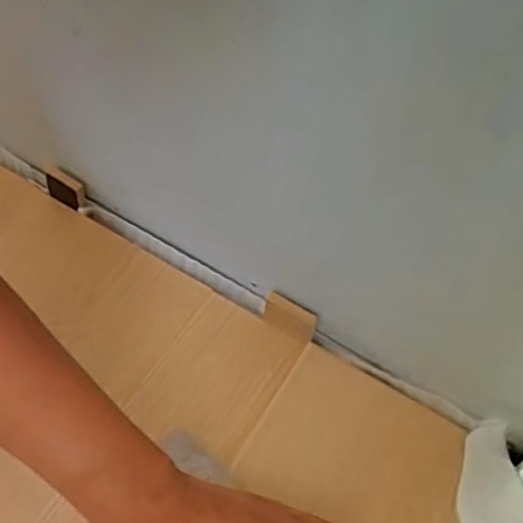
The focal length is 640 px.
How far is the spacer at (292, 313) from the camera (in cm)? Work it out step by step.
Edges: (264, 303), (315, 331)
True size ≈ 4.7 cm
Size in pixels = √((315 − 264)² + (331 − 303)²) = 58 px
Distance from the camera = focal length × true size ÷ size in pixels = 640 × 4.7 ÷ 58 = 51.9 cm
